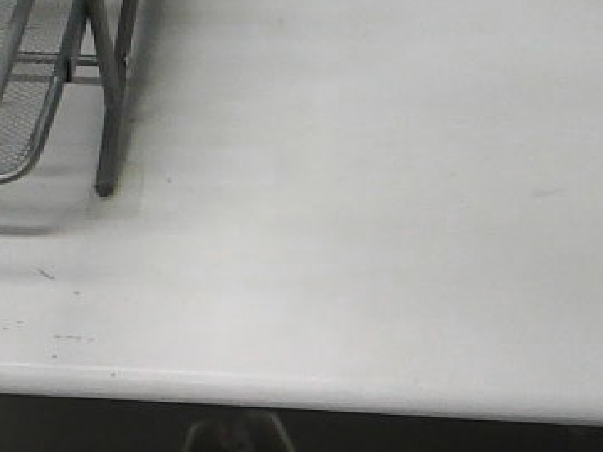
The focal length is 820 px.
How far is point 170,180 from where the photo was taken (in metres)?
0.466

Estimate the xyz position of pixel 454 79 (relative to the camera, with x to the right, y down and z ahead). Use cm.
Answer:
(9.1, -8.7, 51.1)

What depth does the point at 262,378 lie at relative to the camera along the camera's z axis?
0.398m

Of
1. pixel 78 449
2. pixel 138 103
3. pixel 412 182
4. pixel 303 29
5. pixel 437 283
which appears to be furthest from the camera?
pixel 78 449

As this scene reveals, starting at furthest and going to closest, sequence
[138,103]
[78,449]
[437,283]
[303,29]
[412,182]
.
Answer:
1. [78,449]
2. [303,29]
3. [138,103]
4. [412,182]
5. [437,283]

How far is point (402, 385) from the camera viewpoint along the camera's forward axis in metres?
0.397

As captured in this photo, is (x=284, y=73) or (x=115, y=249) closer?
(x=115, y=249)

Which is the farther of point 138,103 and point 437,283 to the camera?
point 138,103

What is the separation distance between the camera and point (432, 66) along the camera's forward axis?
20.38 inches

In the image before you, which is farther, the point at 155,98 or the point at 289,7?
the point at 289,7

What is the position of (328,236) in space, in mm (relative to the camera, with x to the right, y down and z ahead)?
(14, 5, 446)

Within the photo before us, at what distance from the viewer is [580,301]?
1.393 feet

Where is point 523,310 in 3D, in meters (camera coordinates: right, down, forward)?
(0.109, 0.042, 0.421)

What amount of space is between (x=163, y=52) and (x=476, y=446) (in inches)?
29.51

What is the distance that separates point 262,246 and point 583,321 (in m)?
0.163

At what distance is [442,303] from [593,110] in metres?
0.160

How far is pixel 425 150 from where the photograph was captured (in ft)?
1.573

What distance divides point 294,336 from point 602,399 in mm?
144

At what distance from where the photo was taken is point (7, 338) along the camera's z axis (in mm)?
407

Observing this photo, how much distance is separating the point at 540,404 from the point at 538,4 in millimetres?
273

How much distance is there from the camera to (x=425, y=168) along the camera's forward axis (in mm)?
472

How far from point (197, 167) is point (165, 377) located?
0.131m

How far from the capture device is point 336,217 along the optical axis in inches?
17.83
